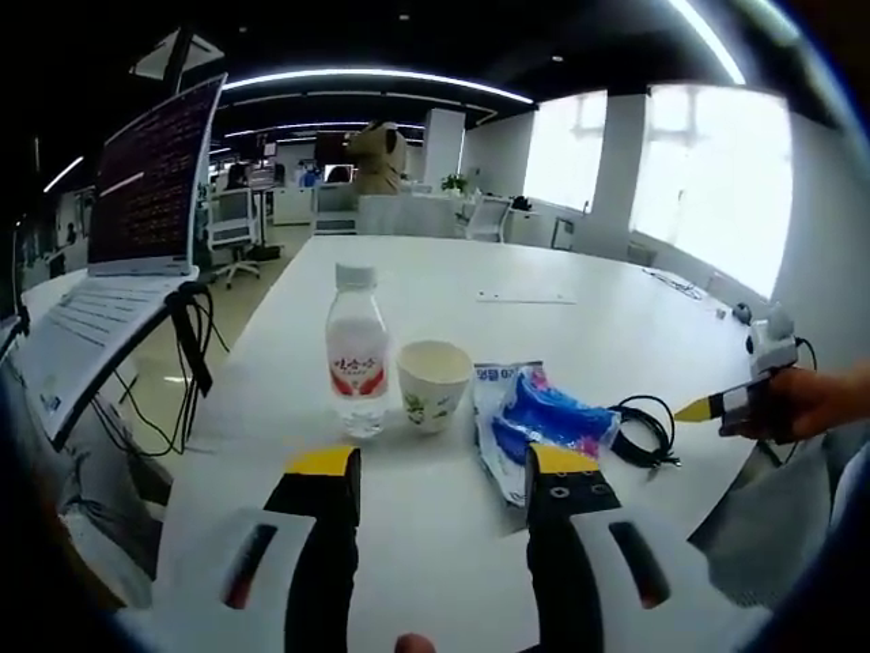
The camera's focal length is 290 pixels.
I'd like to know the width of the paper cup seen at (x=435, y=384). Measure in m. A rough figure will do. approximately 0.06 m
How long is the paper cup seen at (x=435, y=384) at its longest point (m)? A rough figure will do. approximately 0.10 m
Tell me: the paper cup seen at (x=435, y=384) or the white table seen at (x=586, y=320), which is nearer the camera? the paper cup
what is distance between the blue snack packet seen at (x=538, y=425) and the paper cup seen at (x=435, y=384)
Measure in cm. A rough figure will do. approximately 13 cm
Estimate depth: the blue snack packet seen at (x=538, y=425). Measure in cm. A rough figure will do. approximately 29 cm
